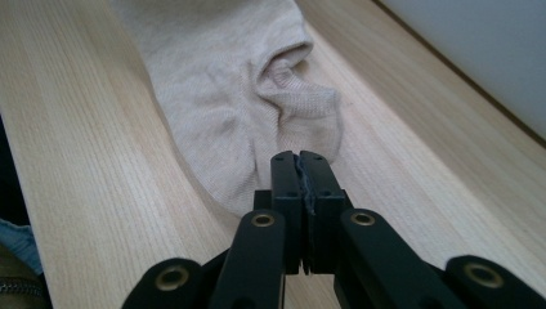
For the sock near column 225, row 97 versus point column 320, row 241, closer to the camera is point column 320, row 241.
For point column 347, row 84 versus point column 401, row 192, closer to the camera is point column 401, row 192.
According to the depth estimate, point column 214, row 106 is 135 mm from the camera.
